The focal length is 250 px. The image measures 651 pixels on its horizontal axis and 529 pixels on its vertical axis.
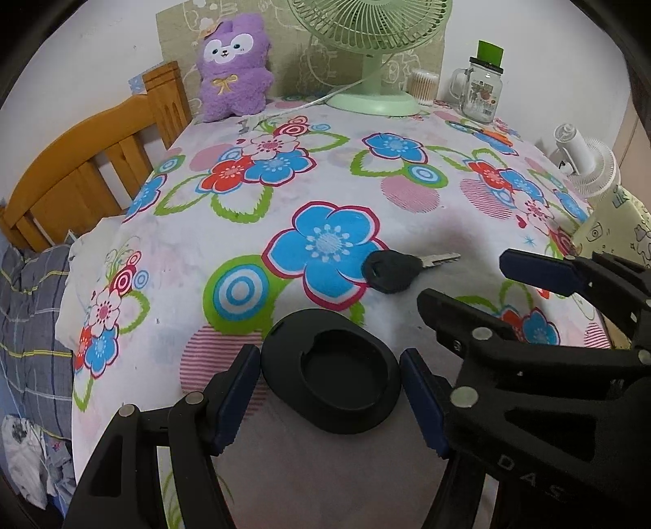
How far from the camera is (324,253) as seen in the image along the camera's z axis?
16.4 cm

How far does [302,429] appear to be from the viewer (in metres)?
0.106

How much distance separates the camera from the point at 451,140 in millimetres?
282

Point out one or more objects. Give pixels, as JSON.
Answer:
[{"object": "glass jar", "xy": [482, 92]}, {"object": "grey checked blanket", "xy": [29, 301]}, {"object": "bench", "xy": [119, 136]}, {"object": "wooden headboard", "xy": [81, 163]}, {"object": "white fan", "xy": [590, 163]}, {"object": "purple plush", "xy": [234, 65]}]

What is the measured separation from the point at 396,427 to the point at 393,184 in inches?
7.62

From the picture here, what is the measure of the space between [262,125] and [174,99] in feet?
0.784

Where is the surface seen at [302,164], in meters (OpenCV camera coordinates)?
(-0.026, -0.121, 0.230)

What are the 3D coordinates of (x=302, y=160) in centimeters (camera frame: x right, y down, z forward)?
(-2.6, -12.7, 23.4)

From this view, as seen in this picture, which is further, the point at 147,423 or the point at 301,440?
the point at 301,440

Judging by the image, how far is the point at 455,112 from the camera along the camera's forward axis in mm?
377

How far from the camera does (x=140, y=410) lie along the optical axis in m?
0.104

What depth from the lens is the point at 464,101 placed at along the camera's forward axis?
345mm

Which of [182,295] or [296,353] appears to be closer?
[296,353]

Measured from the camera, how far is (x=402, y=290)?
0.148m

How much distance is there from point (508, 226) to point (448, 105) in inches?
16.67

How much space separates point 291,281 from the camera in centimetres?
15.3

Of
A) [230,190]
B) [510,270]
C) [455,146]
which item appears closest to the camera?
[510,270]

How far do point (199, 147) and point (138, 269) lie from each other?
0.217 metres
